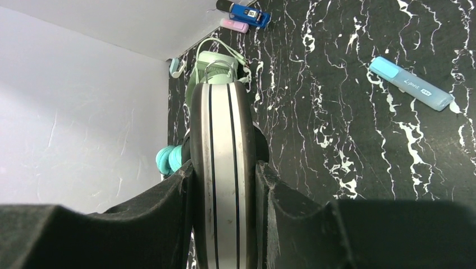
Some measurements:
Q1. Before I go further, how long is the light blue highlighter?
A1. Approximately 11.8 cm.

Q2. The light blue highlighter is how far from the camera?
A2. Approximately 33.8 cm.

